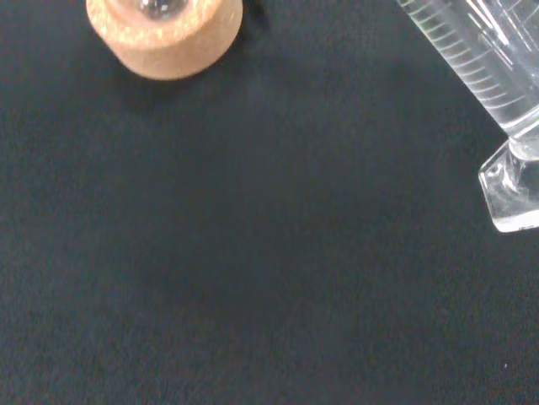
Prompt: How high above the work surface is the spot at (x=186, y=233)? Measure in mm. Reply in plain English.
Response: Its height is 0 millimeters.

